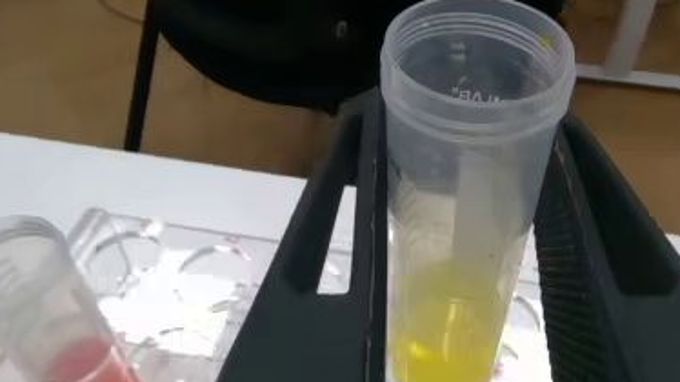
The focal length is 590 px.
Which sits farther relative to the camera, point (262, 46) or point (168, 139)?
point (168, 139)

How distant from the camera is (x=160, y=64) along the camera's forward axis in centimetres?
170.0

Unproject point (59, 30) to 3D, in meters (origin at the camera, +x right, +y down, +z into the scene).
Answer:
(-0.838, -0.488, 1.849)

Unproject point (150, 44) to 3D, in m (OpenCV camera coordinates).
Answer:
(-0.363, -0.285, 1.172)

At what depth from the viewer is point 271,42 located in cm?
82.4

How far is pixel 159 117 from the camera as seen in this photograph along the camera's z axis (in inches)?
60.59

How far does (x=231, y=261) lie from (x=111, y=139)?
1.272 meters

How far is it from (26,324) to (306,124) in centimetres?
132.5

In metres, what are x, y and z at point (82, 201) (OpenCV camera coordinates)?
(-0.148, 0.005, 0.365)

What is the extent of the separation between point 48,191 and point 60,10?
179.9 centimetres

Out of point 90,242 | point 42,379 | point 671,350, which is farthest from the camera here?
point 90,242

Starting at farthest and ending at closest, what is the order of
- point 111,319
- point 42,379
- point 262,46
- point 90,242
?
point 262,46 > point 90,242 > point 111,319 > point 42,379

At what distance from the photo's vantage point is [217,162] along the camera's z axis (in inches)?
55.54

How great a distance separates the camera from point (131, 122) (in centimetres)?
123.4

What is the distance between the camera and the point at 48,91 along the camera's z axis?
1633mm

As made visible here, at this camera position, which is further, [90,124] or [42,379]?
[90,124]

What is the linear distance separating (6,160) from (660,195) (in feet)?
4.170

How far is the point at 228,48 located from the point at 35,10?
1.351m

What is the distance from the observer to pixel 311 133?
4.836ft

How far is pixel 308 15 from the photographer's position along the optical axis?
0.756m

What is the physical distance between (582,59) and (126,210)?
158.1 centimetres

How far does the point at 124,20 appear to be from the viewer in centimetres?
187.2
